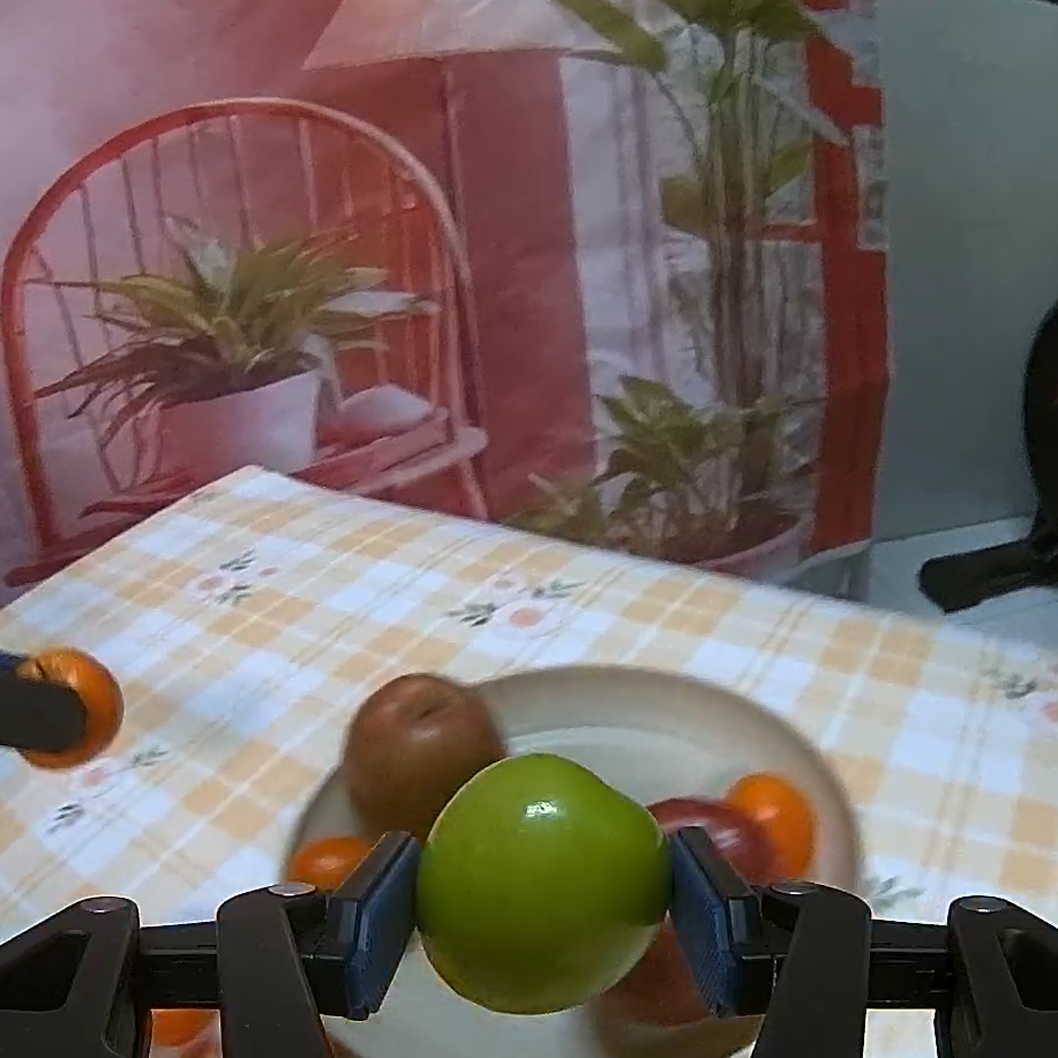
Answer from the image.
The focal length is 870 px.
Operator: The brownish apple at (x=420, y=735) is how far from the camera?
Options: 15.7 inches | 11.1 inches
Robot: 11.1 inches
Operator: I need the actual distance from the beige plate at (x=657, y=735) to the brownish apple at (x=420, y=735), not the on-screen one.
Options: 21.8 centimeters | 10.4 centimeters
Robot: 10.4 centimeters
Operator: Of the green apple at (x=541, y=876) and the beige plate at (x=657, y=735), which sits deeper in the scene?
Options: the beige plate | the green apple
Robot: the beige plate
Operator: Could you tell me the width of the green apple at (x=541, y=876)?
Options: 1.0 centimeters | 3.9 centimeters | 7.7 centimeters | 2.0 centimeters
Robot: 3.9 centimeters
